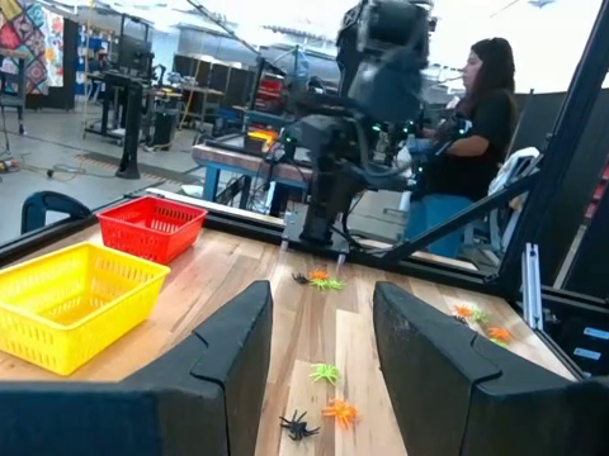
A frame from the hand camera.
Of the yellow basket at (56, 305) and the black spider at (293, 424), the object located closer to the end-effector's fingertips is the black spider.
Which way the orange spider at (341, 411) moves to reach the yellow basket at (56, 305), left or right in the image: left.
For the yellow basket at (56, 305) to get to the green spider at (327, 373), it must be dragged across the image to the right.
